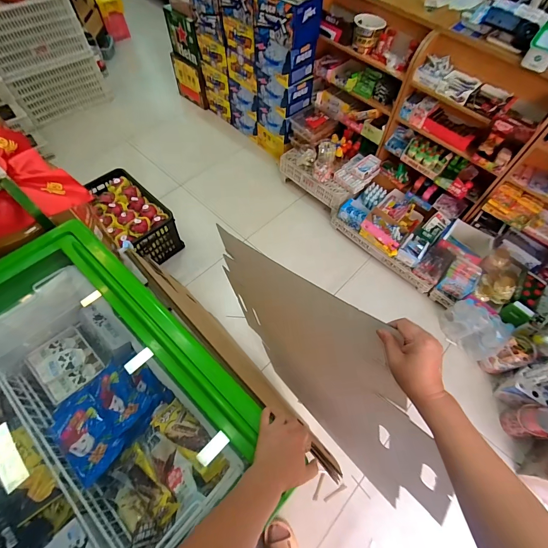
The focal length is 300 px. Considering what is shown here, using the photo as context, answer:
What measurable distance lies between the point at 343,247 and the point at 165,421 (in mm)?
1394

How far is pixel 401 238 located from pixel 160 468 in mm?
1434

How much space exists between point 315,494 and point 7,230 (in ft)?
4.37

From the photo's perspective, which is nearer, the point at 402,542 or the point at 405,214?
the point at 402,542

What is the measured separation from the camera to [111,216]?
1.53 m

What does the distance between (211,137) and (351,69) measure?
1.01 meters

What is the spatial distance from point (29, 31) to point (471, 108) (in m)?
2.48

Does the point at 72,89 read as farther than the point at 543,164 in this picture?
Yes

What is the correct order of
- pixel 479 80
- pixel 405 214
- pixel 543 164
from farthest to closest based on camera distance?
1. pixel 405 214
2. pixel 479 80
3. pixel 543 164

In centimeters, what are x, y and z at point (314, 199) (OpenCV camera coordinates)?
(26.3, -47.1, 190.2)

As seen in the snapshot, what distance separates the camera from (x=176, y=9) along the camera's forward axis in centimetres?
195.2

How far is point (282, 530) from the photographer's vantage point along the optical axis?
107.0cm

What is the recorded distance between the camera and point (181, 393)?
0.64 m

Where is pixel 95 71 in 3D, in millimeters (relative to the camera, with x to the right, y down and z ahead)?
(-1253, -1428, 2223)

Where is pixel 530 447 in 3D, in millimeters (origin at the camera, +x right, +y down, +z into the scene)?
(1125, 756, 1240)

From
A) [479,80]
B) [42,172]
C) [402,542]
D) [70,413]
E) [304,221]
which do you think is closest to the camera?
[70,413]

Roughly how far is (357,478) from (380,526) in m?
0.16

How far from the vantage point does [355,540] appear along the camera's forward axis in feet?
3.54

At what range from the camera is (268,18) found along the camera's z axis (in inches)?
58.50

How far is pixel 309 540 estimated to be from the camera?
106.9cm

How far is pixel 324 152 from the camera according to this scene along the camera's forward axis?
174.7 centimetres

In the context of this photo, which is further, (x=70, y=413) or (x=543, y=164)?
(x=543, y=164)

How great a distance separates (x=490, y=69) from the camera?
1.24 m
